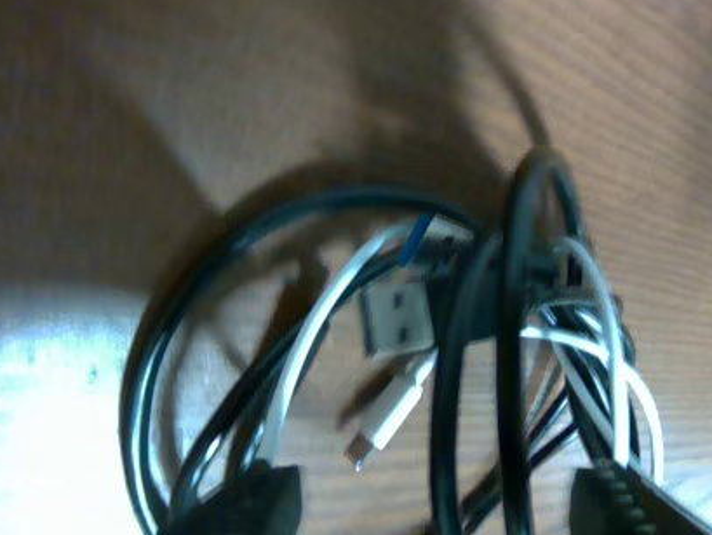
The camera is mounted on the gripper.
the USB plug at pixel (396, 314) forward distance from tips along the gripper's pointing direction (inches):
1.7
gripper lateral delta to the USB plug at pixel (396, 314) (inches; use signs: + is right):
-0.3
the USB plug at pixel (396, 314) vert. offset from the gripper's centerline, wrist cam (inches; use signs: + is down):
-0.4
